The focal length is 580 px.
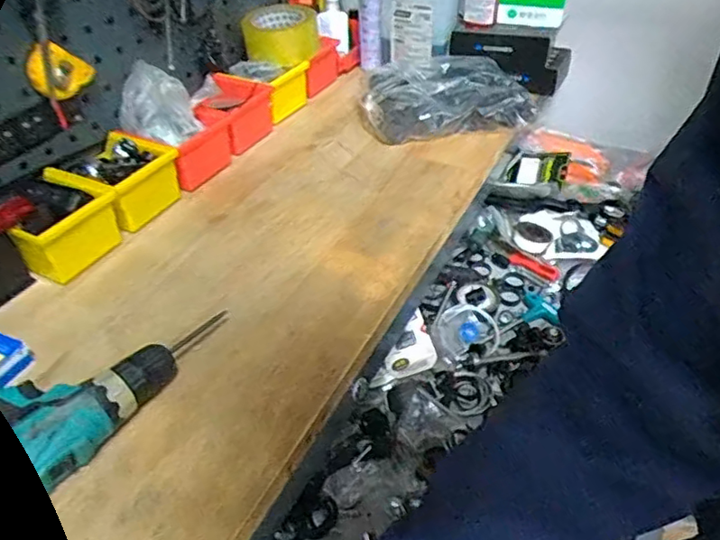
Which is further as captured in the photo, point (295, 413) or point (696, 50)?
point (696, 50)

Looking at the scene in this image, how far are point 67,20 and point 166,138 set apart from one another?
171 mm

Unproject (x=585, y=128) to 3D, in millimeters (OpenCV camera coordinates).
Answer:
(379, -238, 971)

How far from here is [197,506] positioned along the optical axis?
0.439m

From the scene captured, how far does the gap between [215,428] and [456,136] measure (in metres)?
0.555

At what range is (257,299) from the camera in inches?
23.88

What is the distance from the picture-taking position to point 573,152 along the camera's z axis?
973 millimetres

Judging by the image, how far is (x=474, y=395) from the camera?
698 mm

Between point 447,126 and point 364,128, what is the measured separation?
0.129 metres

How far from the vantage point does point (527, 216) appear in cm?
90.3

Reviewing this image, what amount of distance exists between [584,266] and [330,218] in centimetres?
38.6

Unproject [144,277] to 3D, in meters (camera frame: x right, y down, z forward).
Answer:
(-0.239, 0.009, 0.640)

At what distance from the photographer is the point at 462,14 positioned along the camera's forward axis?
3.022 ft

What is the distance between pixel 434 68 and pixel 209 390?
2.043 feet

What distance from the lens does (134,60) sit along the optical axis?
762 mm

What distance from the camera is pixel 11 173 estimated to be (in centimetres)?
67.6

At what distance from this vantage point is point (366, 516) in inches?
22.80

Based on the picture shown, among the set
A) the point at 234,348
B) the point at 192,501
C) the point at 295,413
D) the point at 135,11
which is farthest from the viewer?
the point at 135,11

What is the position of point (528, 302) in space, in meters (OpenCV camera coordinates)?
(0.238, 0.045, 0.816)

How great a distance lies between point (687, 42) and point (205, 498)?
3.134ft

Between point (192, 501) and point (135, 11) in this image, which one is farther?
point (135, 11)

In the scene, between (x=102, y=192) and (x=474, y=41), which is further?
(x=474, y=41)

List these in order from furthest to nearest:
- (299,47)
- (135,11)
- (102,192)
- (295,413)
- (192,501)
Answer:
(299,47)
(135,11)
(102,192)
(295,413)
(192,501)
